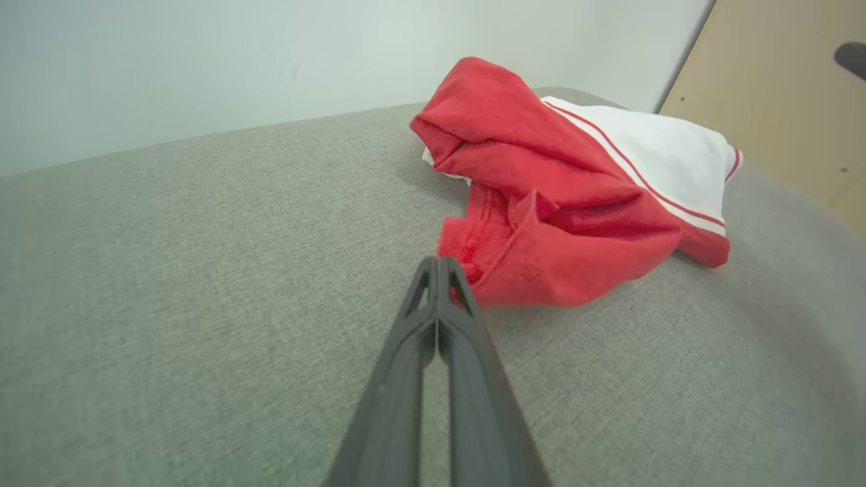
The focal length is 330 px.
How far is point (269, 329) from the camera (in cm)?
13.8
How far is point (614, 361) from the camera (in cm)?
15.5
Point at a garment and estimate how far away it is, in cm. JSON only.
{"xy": [599, 178], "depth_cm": 18.0}
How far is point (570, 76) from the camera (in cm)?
79.0
